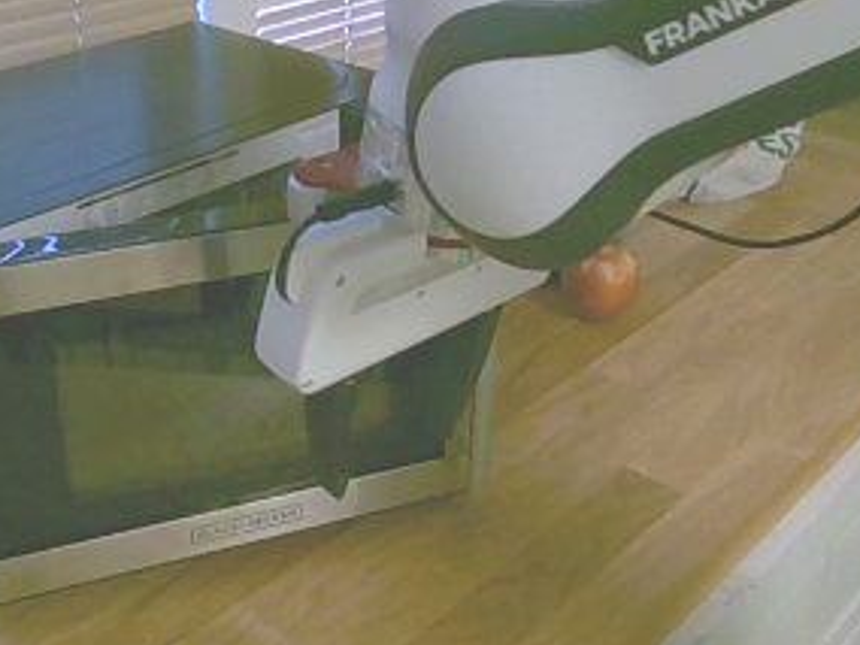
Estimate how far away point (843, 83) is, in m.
0.360
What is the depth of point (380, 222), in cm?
57.6
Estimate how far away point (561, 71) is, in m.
0.403
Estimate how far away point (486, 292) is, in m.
0.645
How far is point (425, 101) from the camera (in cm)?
43.7
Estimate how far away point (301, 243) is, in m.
0.544
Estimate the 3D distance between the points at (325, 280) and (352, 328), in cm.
4.1
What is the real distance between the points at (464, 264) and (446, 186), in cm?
19.0
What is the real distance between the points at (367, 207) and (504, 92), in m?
0.158
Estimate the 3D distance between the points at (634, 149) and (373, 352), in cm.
23.2
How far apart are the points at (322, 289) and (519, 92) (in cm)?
17.0
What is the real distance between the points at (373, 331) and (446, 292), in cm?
5.1
